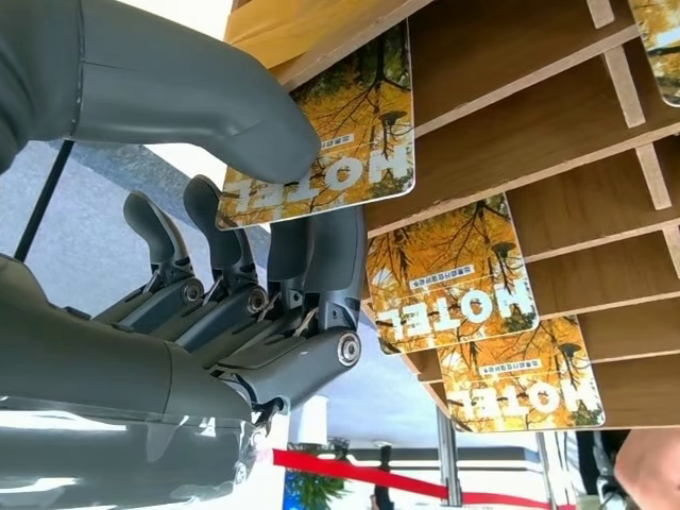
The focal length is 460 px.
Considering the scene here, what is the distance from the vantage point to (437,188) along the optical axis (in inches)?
5.44

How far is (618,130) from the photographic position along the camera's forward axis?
11.3cm

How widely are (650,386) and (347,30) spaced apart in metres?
0.160

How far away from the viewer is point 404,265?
161mm

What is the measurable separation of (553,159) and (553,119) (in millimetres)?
12

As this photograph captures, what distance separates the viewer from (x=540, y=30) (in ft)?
0.355

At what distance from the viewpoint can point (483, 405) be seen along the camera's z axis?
17.8 centimetres

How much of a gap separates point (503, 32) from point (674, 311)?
4.16 inches

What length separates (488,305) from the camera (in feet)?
0.466

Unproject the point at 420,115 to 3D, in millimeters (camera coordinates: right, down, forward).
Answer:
(21, -36, 121)

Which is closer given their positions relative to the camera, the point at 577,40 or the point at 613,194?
the point at 577,40

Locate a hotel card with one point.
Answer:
[325, 159]

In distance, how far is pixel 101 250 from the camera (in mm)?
1546

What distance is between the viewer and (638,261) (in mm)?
142

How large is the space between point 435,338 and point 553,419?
0.055m

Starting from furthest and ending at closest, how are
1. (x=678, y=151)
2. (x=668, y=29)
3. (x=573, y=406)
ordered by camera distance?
(x=573, y=406) > (x=678, y=151) > (x=668, y=29)

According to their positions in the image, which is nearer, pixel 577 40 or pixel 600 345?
pixel 577 40

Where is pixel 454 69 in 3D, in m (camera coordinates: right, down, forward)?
(0.029, -0.047, 0.120)
